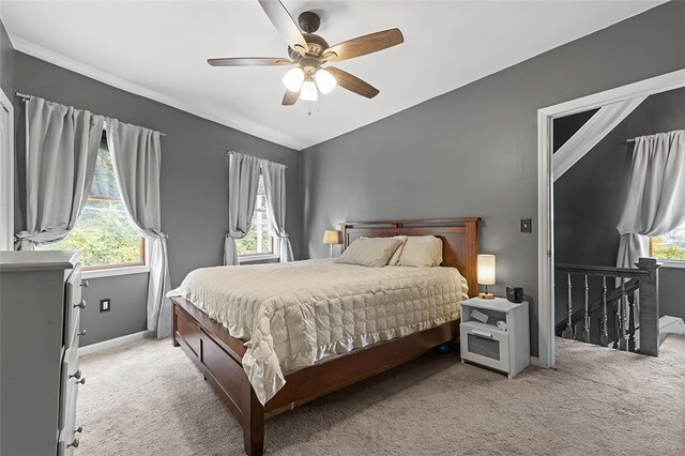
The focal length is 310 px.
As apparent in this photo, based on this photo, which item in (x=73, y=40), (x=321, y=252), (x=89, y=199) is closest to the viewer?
(x=73, y=40)

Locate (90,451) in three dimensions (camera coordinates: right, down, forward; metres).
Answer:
(-1.41, 1.25, 1.72)

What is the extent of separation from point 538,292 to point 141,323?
13.9 feet

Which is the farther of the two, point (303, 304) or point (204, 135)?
point (204, 135)

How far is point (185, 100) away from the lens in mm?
3836

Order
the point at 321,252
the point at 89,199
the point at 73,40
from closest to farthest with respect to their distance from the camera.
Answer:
the point at 73,40 < the point at 89,199 < the point at 321,252

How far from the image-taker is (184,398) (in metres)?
2.26

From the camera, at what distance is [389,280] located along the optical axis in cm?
250

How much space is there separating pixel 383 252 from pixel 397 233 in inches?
25.7

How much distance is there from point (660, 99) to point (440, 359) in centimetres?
467

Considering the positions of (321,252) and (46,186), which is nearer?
(46,186)

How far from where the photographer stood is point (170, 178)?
3883 millimetres

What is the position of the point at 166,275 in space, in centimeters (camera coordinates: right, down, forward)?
(-211, 57, 369)

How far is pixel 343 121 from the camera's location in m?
4.46

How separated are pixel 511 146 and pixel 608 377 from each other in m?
2.14

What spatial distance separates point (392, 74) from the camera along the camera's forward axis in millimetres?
3160

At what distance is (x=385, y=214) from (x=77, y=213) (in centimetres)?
345

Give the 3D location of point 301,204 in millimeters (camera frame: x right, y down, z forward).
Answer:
(-760, -424, 5676)

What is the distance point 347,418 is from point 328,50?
8.06ft

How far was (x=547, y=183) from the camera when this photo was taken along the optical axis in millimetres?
2721

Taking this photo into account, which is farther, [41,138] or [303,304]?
[41,138]

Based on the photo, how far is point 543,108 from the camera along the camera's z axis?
2773mm

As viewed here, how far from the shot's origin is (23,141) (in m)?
2.79
